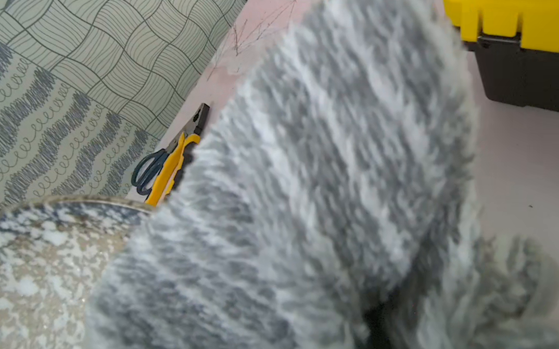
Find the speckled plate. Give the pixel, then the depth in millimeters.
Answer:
[5, 298], 180 millimeters

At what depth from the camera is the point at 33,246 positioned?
0.542 feet

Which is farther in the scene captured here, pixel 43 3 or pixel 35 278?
pixel 43 3

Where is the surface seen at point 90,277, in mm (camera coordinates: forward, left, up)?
(159, 72, -36)

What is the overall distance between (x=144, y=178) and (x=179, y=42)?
0.804ft

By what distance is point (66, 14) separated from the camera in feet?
1.792

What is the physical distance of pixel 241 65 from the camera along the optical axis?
603mm

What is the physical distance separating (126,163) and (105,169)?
3.4 centimetres

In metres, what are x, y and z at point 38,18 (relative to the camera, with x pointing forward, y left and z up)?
(0.527, 0.332, 0.207)

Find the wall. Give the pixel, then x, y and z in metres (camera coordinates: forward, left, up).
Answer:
(86, 38), at (0.573, 0.292, 0.200)

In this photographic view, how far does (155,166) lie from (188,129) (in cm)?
7.3

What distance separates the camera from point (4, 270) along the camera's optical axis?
0.175m

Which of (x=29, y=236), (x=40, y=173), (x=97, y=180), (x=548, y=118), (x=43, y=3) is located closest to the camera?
(x=29, y=236)

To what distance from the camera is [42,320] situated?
17.5cm

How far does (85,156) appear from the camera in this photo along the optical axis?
0.626 m

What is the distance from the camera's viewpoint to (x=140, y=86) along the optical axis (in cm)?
64.9

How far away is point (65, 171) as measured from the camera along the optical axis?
61.5 centimetres

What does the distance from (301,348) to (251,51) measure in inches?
22.81

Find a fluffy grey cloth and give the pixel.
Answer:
(319, 191)

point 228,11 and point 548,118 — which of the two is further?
point 228,11
